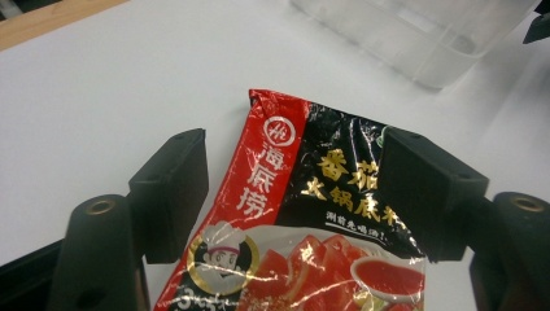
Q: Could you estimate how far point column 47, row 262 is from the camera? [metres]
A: That's 0.062 metres.
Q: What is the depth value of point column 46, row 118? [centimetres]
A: I'd estimate 22.8 centimetres.
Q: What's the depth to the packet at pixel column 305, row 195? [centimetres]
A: The camera is 19.6 centimetres from the packet at pixel column 305, row 195.
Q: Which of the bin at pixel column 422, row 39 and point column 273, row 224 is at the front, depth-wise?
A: Point column 273, row 224 sits closer.
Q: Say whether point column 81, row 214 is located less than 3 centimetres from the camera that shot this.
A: no
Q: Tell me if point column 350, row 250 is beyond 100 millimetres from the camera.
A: yes
